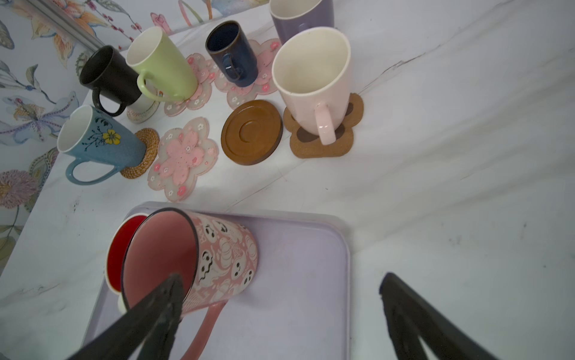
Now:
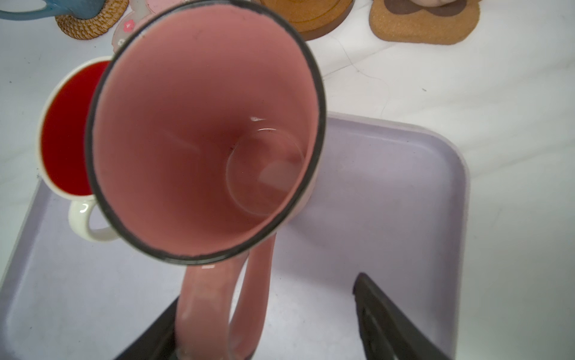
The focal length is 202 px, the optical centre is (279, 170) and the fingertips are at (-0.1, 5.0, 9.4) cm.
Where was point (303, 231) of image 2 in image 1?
[249, 302]
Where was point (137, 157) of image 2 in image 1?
[143, 277]
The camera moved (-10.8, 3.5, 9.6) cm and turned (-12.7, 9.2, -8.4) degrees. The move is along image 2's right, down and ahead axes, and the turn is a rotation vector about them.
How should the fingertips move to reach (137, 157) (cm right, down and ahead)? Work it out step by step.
Same point in image 1: (143, 277)
Lens distortion: small, but non-square pixels can throw off triangulation
Depth: about 8.4 cm
Right of the camera = (x - centre x) * depth / focal length = (137 - 279) * 8.4 / 202 = -5.9 cm
Down from the camera = (y - centre y) * depth / focal length = (157 - 170) * 8.4 / 202 = -0.5 cm
From the fingertips = (right, down, depth) - fingertips = (-5.9, -0.5, 8.4) - (-0.1, 5.0, 9.4) = (-5.8, -5.5, -1.0) cm
Is that point where the fingertips would close? no
